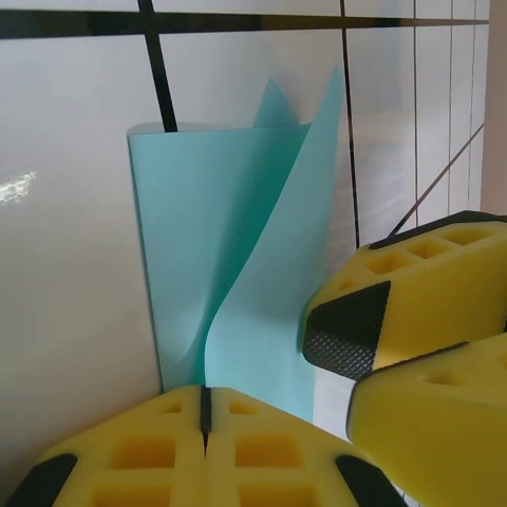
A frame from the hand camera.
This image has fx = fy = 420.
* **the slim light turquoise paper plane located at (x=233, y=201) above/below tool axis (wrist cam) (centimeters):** up: 4
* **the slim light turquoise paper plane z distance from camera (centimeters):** 10
